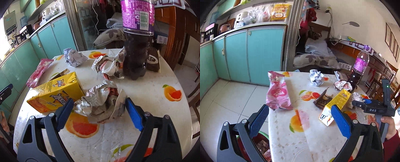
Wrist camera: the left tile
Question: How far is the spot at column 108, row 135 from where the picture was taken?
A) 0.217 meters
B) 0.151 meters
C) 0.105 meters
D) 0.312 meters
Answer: C)

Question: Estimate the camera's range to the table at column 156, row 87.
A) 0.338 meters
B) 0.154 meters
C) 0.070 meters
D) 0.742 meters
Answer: B)

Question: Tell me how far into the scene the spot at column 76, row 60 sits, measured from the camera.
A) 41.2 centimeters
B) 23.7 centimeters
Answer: B)

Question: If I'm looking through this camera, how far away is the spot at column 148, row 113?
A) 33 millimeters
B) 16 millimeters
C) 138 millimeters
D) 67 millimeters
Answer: D)

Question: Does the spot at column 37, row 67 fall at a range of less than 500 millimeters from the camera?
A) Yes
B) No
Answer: A)

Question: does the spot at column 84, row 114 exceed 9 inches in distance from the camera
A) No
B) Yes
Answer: A)

